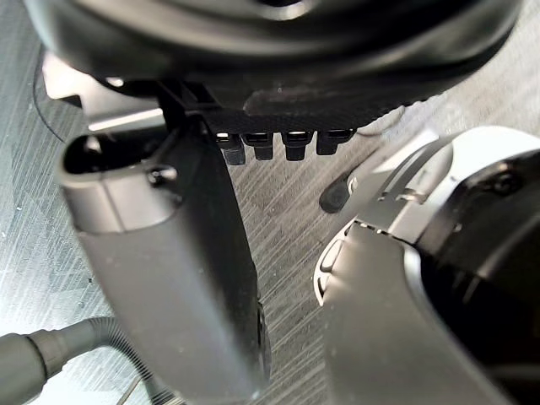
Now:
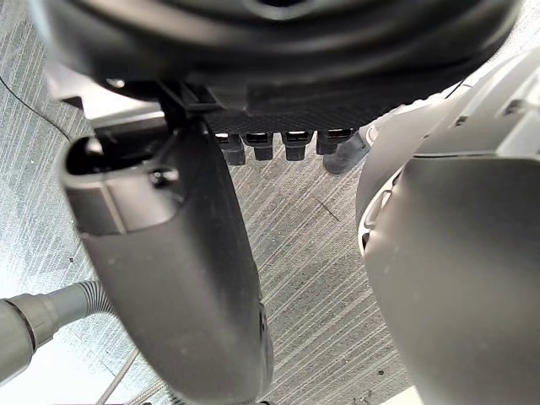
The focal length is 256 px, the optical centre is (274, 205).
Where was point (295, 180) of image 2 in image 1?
[296, 218]
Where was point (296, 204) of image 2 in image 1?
[296, 241]
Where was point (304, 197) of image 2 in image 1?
[303, 235]
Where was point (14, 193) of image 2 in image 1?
[45, 216]
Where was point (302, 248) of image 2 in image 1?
[302, 283]
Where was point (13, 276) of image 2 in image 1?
[38, 292]
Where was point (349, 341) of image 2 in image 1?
hidden
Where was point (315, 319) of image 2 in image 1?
[314, 354]
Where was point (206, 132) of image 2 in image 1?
on the gripper
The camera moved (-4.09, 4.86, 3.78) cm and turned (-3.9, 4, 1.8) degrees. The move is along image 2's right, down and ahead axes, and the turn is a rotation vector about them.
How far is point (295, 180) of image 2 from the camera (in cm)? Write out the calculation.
Match in image 1: (296, 218)
Lens distortion: small
Corrected for the turn = (296, 218) rotated by (3.9, -4, -1.8) degrees = (278, 200)
Shift in y = 200 - 180 = 20 px
Pixels from centre = 200 - 205 = -5 px
Depth = (focal length * move down - pixels from centre * move ahead) / shift = (256 * 4.86 - (-5) * 3.78) / 20 = (1244.16 - (-18.9)) / 20 = 1263.06 / 20 = 63.2 cm
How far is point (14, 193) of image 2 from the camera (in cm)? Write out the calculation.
Match in image 1: (45, 216)
Lens distortion: small
Corrected for the turn = (45, 216) rotated by (3.9, -4, -1.8) degrees = (11, 207)
Shift in y = 207 - 193 = 14 px
Pixels from centre = 207 - 205 = 2 px
Depth = (focal length * move down - pixels from centre * move ahead) / shift = (256 * 4.86 - 2 * 3.78) / 14 = (1244.16 - 7.56) / 14 = 1236.6 / 14 = 88.3 cm
